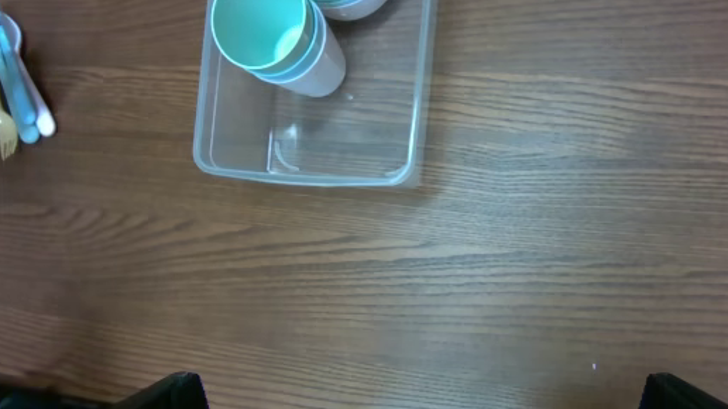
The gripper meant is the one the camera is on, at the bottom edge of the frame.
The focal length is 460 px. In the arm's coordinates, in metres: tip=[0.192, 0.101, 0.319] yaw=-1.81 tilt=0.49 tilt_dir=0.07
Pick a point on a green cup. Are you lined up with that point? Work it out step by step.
Green cup: pixel (260, 17)
Where the gripper would land: (473, 282)
Gap right in the image ~ -0.168 m
Gap up in the image ~ 0.217 m
Image right, in the arm's axes = (cos(yaw), sin(yaw)) = (cos(-1.81), sin(-1.81)) = (-0.237, -0.972)
Image up, in the arm's axes = (-sin(yaw), cos(yaw)) = (0.972, -0.237)
Move = gap right * image right + gap up * image up = -0.168 * (-0.237, -0.972) + 0.217 * (0.972, -0.237) = (0.251, 0.112) m
Target = tip + move = (0.192, 0.101) + (0.251, 0.112) = (0.443, 0.213) m
Distance to move = sqrt(0.251**2 + 0.112**2) = 0.275 m
Lined up (within 0.02 m)? 0.275 >= 0.02, so no
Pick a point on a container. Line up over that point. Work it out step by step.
Container: pixel (282, 137)
Where the gripper would land: (473, 282)
Gap right in the image ~ -0.192 m
Gap up in the image ~ 0.143 m
Image right, in the arm's axes = (cos(yaw), sin(yaw)) = (cos(-1.81), sin(-1.81)) = (-0.237, -0.972)
Image up, in the arm's axes = (-sin(yaw), cos(yaw)) = (0.972, -0.237)
Move = gap right * image right + gap up * image up = -0.192 * (-0.237, -0.972) + 0.143 * (0.972, -0.237) = (0.184, 0.153) m
Target = tip + move = (0.192, 0.101) + (0.184, 0.153) = (0.376, 0.254) m
Distance to move = sqrt(0.184**2 + 0.153**2) = 0.239 m
Lined up before the move (within 0.02 m)? 0.239 >= 0.02, so no
